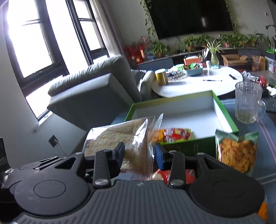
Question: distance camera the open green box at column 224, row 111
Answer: 26.9 centimetres

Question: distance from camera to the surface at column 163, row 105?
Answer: 42.8 centimetres

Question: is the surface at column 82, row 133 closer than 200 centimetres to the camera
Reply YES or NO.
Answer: YES

